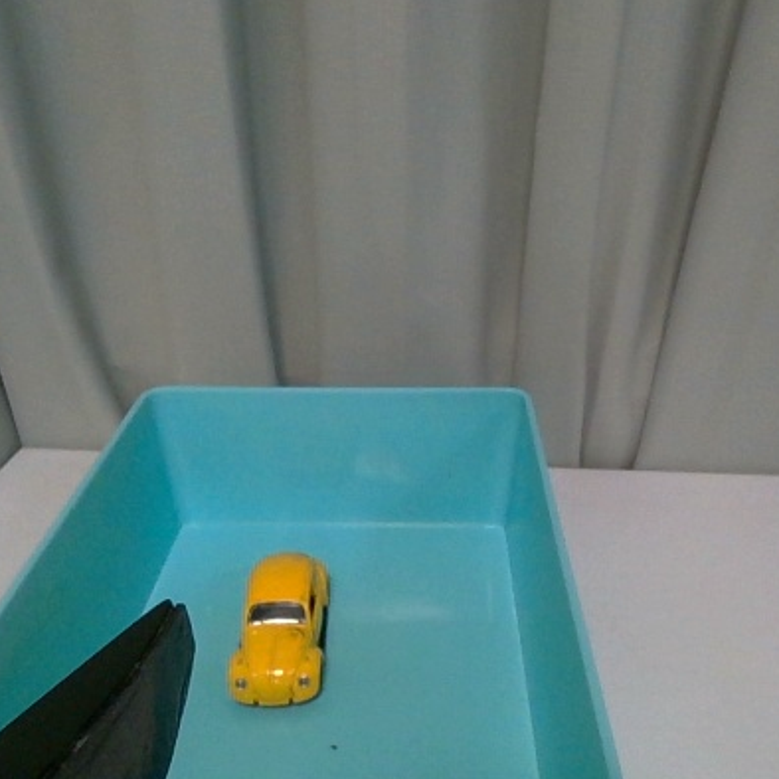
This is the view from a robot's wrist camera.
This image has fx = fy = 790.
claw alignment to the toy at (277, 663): Left by 7.9 centimetres and down by 21.3 centimetres
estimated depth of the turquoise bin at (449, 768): 37.2 centimetres
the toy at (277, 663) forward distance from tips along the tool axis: 19.9 centimetres
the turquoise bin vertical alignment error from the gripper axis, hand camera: Down by 25.0 centimetres
